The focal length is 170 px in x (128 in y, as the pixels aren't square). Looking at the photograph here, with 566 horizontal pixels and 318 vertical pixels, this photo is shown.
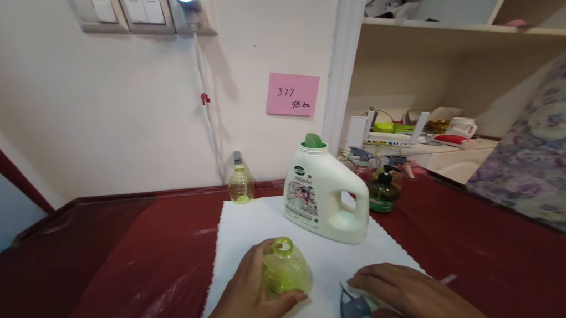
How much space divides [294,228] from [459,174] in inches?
38.83

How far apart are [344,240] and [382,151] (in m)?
0.493

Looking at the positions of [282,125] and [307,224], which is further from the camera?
[282,125]

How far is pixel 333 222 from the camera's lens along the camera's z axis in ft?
1.263

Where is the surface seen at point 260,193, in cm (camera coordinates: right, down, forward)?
(-7.3, 14.1, 55.7)

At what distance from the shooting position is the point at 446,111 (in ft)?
3.131

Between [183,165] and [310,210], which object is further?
[183,165]

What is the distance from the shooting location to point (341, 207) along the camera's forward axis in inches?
16.31

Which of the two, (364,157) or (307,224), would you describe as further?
(364,157)

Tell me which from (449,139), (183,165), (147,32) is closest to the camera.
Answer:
(147,32)

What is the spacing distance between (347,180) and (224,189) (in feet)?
1.324

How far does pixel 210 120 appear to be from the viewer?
449 millimetres

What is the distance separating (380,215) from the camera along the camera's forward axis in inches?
19.37

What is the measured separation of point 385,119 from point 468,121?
0.316 meters

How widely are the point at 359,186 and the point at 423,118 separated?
0.583m

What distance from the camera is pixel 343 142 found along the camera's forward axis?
2.193 feet

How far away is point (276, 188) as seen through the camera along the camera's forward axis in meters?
0.581

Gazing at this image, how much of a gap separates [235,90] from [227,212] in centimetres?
42.5

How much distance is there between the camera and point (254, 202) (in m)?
0.516

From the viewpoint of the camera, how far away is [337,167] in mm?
336

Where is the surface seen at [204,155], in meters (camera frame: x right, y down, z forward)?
(-0.235, -0.014, 0.509)

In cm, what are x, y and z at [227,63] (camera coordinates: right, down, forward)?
(-13.3, -30.3, 38.0)

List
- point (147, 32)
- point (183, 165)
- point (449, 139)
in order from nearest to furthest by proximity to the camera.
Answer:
point (147, 32) < point (183, 165) < point (449, 139)
